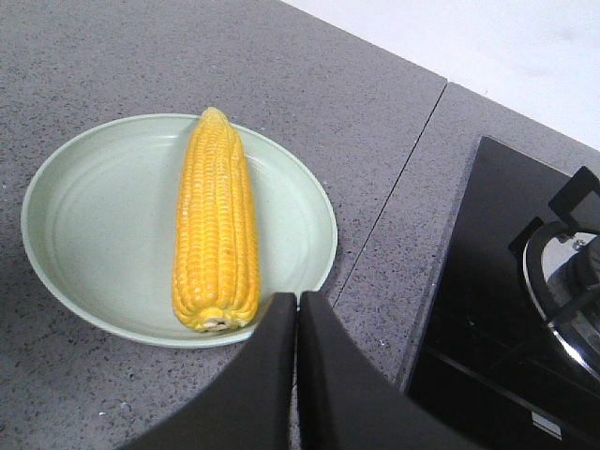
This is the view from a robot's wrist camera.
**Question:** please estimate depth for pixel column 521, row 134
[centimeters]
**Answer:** 55.5 cm

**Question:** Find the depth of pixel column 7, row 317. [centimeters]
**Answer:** 25.6 cm

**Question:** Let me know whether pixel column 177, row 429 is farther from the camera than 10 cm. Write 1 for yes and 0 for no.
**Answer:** 0

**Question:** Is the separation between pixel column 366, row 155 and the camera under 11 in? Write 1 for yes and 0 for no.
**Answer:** 0

